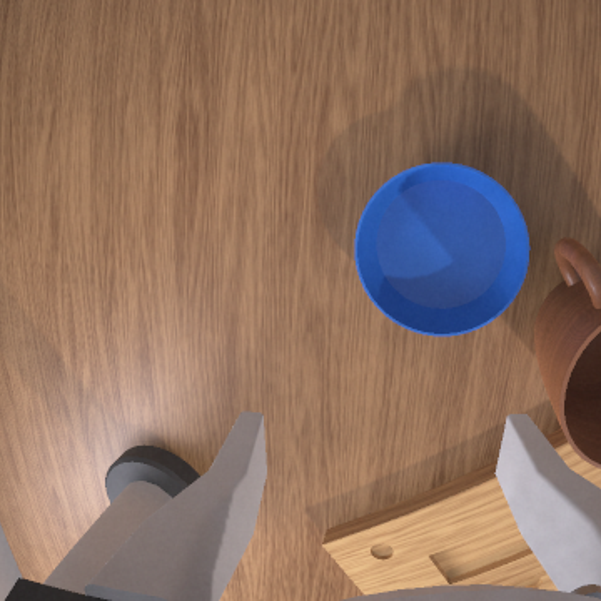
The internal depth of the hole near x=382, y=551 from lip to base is 0.004 m.
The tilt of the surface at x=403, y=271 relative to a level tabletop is 0 degrees.
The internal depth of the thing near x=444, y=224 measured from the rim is 0.022 m.
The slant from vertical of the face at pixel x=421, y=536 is 90 degrees.
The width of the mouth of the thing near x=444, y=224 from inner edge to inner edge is 0.087 m.
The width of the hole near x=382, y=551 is 0.016 m.
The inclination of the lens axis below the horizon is 69 degrees.
